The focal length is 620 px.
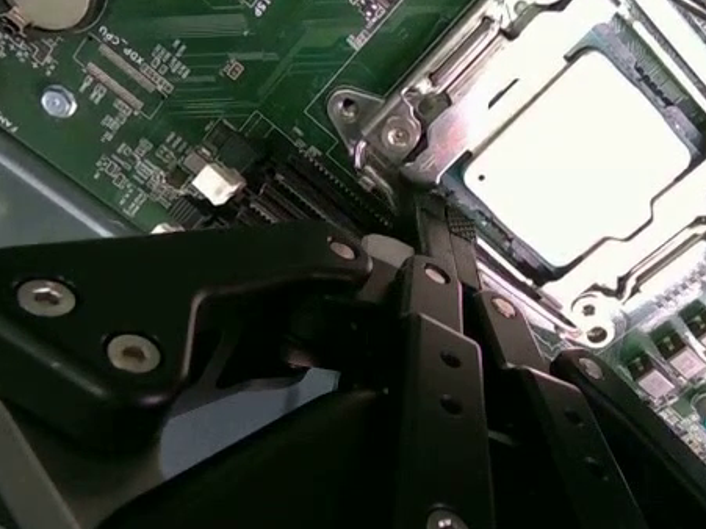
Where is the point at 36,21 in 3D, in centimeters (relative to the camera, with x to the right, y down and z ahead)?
(-6.9, -5.3, 13.8)

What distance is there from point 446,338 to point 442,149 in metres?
0.06

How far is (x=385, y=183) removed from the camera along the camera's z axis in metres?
0.15

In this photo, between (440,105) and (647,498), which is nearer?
(647,498)

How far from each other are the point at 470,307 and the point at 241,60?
7.7cm

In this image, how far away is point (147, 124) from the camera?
154 millimetres

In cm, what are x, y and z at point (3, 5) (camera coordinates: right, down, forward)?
(-7.6, -5.6, 13.7)

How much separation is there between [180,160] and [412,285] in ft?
0.25

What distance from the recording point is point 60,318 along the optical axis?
0.242ft

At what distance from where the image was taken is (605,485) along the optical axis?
0.08 metres

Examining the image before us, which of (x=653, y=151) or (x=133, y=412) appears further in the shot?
(x=653, y=151)

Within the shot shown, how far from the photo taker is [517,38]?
0.13 meters

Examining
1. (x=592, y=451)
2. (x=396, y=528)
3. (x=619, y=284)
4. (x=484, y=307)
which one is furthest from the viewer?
(x=619, y=284)

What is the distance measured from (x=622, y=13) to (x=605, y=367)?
0.244 ft

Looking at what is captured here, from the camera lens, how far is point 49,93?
0.15 meters

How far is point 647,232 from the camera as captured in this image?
150mm

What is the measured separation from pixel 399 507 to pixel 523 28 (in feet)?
0.34

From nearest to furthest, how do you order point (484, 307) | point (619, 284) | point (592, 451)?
point (592, 451) < point (484, 307) < point (619, 284)

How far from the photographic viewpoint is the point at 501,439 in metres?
0.09

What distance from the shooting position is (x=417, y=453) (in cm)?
7.3

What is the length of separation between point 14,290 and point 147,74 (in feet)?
0.29

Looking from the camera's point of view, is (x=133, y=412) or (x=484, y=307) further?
(x=484, y=307)

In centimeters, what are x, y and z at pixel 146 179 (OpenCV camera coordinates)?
(-5.2, -2.2, 16.1)
